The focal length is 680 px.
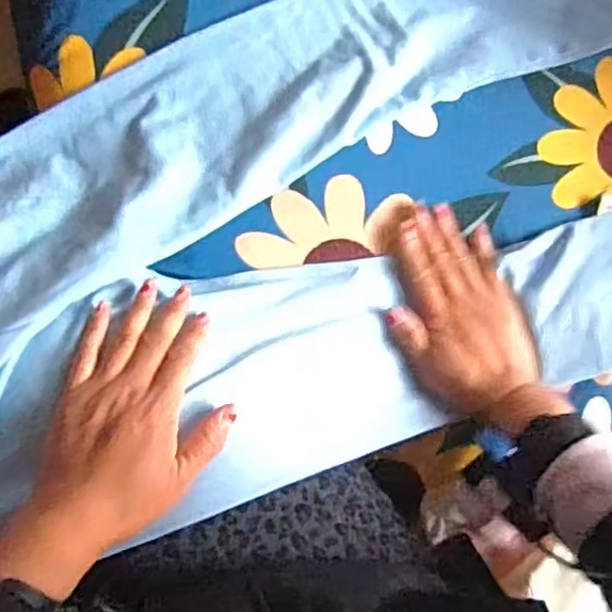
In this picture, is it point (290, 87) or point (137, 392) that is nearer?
point (137, 392)

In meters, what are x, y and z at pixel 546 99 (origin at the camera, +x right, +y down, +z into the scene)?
(0.195, -0.170, 0.550)

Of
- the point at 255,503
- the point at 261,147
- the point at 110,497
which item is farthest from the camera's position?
the point at 261,147

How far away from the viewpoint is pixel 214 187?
1.655ft

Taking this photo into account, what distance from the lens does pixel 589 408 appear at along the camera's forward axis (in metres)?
0.550

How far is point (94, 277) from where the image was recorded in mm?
472

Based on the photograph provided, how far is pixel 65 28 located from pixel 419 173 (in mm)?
303

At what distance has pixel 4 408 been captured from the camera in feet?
1.489

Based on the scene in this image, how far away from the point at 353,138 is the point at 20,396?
306 mm

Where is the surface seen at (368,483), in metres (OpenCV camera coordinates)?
(0.044, 0.126, 0.503)

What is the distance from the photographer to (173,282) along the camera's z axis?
505 millimetres

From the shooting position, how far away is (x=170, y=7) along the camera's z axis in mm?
513

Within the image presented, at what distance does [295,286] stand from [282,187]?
7.7 cm

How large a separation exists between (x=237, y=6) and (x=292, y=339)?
26.3 cm

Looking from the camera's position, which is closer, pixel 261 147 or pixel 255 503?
pixel 255 503

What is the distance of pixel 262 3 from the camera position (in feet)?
1.700

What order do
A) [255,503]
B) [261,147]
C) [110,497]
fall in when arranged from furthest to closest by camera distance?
[261,147] → [255,503] → [110,497]

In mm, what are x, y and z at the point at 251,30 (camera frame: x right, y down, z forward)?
(-43, -214, 514)

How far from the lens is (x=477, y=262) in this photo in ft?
1.777

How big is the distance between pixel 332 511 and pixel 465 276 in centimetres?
20.7

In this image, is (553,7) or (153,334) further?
(553,7)

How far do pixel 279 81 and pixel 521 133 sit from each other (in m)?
0.200

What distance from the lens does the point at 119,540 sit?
0.403 m
